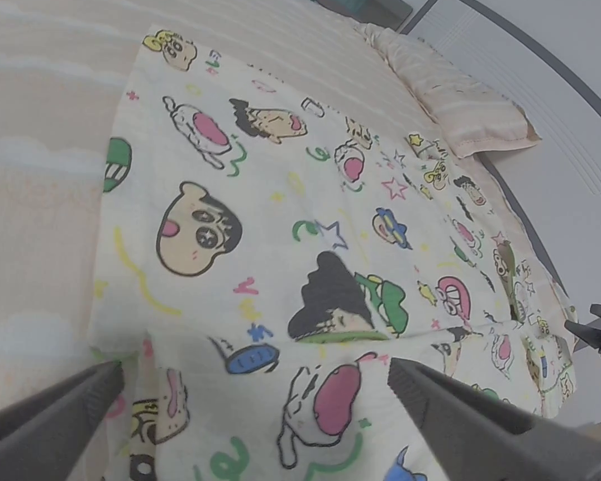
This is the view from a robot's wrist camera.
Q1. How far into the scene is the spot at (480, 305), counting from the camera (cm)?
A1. 25.5 centimeters.

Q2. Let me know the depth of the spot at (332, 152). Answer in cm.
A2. 24.8 centimeters.

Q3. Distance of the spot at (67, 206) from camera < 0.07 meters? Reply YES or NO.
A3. NO.

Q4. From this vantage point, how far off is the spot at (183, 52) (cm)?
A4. 19.6 centimeters.

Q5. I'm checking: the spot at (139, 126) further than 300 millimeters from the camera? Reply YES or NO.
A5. NO.

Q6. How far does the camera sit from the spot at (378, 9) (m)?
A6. 1.259 meters.

